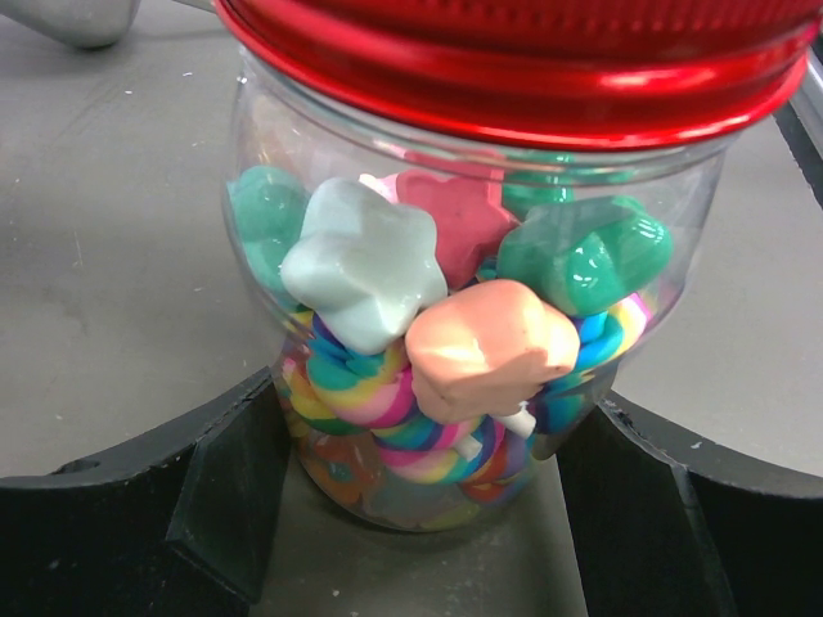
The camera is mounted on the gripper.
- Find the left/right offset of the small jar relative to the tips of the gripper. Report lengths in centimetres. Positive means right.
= 0.4
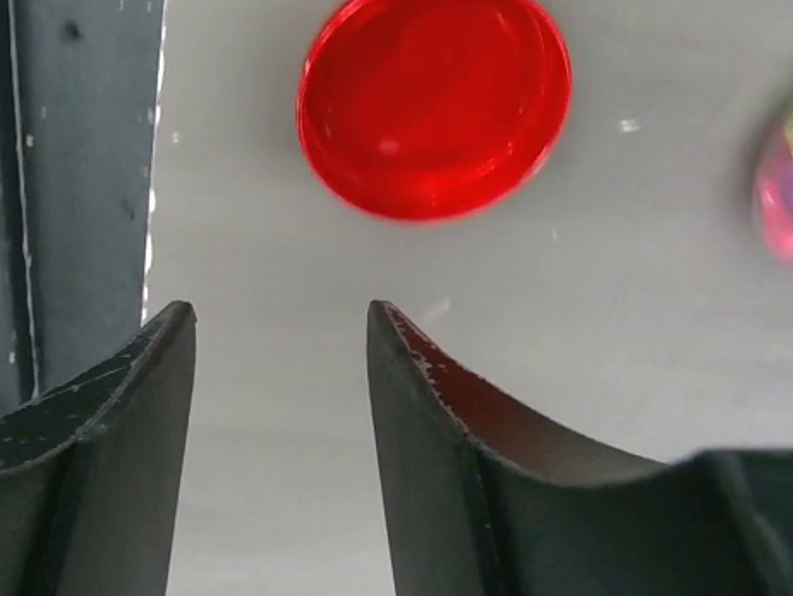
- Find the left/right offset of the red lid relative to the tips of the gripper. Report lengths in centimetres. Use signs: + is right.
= 3.7
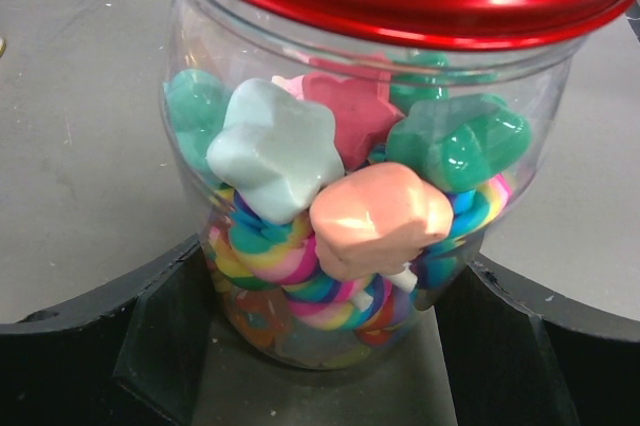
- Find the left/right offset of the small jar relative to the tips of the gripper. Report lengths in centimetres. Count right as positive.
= 0.5
